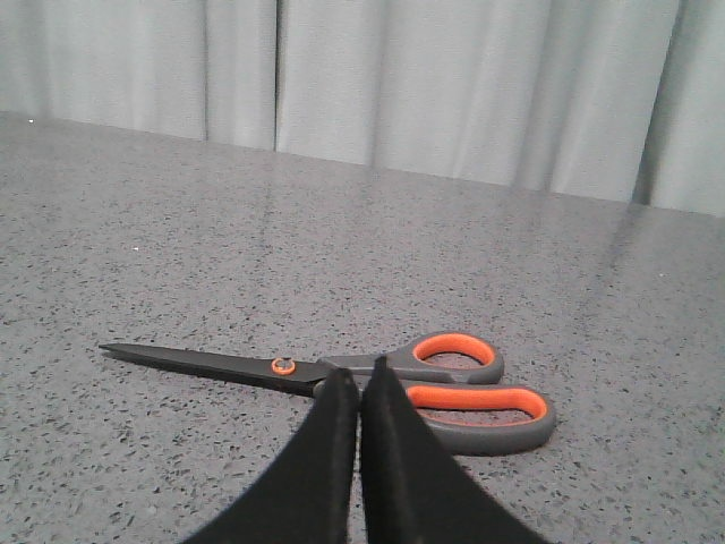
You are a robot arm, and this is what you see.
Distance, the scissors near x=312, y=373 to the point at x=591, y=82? Approximately 45.5 centimetres.
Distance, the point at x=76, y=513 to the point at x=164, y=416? Approximately 4.9 centimetres.
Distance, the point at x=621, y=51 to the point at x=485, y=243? Approximately 25.8 centimetres.
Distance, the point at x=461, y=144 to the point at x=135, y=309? Approximately 39.6 centimetres.
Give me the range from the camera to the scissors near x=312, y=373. Approximately 25.0 centimetres.
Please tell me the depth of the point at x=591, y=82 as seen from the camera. Approximately 55.9 centimetres.
